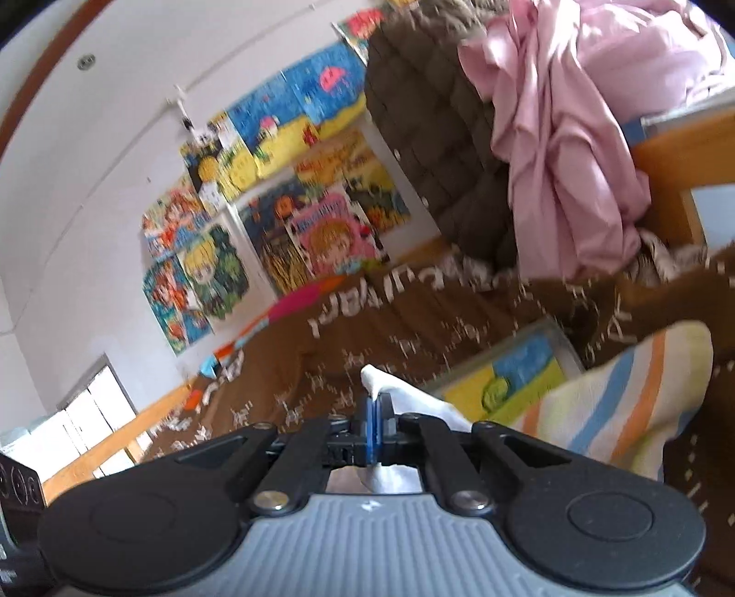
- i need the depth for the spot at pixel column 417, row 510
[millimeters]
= 54
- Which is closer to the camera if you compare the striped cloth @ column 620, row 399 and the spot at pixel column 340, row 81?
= striped cloth @ column 620, row 399
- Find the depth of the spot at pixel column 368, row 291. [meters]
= 0.642
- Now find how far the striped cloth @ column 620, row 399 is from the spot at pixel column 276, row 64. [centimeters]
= 142.9
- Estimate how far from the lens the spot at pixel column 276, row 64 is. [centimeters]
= 100.2
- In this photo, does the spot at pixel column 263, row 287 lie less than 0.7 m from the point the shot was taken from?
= nope
